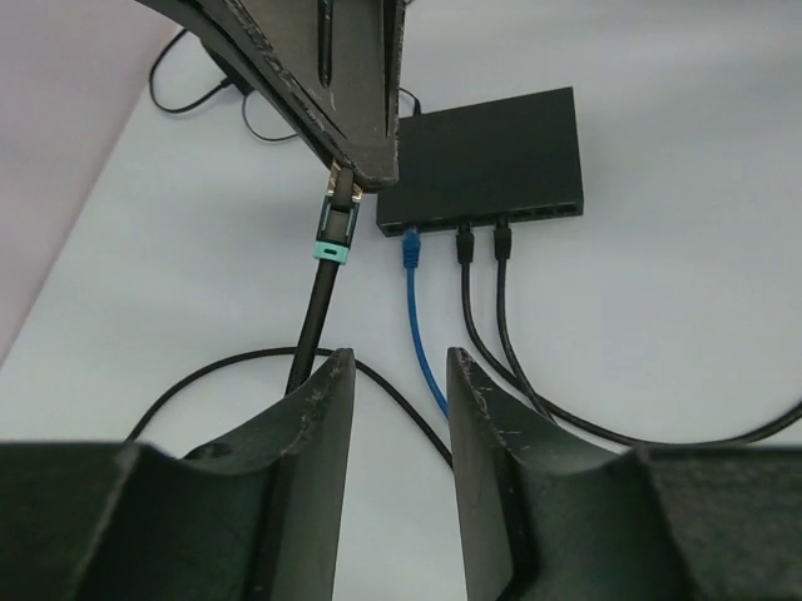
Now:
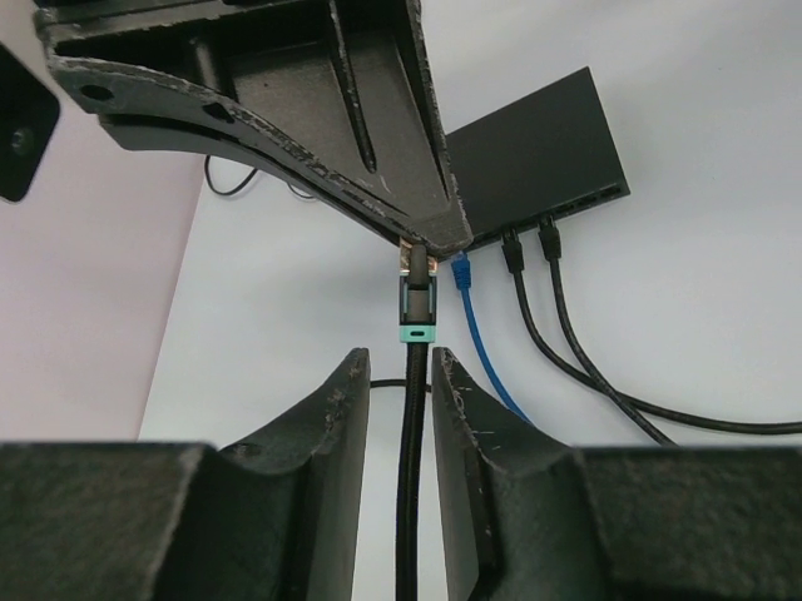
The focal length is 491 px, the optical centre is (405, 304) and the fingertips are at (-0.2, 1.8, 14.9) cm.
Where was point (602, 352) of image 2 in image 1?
[529, 355]
